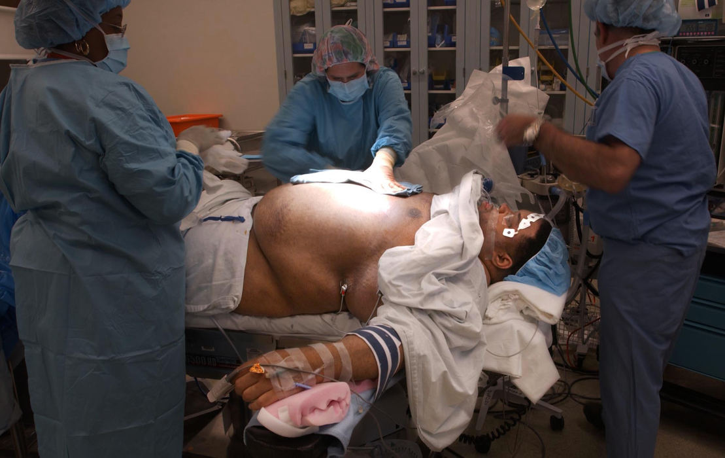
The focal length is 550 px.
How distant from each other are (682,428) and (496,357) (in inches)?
45.7

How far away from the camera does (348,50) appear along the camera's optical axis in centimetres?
212

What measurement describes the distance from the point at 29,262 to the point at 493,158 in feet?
4.96

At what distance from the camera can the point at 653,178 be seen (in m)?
1.45

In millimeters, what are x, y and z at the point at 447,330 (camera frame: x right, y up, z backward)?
(210, -250, -1351)

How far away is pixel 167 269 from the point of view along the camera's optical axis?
1409 millimetres

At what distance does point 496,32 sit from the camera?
143 inches

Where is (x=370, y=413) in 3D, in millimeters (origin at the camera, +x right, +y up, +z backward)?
(19, -458, -1354)

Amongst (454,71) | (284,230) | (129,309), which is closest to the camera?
(129,309)

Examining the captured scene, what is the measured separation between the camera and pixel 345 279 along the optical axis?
159cm

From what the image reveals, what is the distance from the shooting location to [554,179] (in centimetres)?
254

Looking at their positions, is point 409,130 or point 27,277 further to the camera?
point 409,130

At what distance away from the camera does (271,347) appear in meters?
1.61

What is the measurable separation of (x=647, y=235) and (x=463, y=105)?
1.01m

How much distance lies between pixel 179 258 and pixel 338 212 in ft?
1.53

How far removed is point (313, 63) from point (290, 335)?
118 cm

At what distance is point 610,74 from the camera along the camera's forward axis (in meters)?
1.67

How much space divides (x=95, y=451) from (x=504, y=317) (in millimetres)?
1144

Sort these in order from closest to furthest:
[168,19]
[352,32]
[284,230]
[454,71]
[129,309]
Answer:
[129,309] → [284,230] → [352,32] → [454,71] → [168,19]

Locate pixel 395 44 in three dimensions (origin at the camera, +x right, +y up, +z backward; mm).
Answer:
(228, 1289, -3812)

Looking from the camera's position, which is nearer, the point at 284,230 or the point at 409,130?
the point at 284,230

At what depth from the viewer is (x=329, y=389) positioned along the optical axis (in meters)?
1.07
